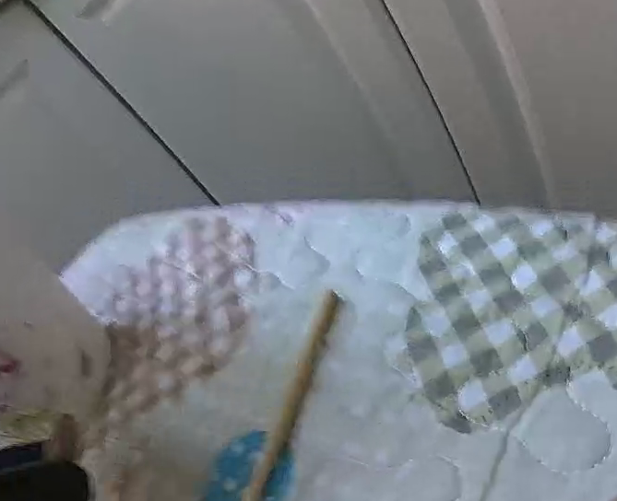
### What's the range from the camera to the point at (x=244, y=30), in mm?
587 mm

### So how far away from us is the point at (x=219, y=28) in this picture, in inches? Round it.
24 in

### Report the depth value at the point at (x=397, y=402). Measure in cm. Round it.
17 cm

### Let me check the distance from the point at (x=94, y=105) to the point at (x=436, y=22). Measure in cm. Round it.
50 cm

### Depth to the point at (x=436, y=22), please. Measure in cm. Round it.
47 cm

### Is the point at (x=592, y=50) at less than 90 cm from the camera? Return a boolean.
True

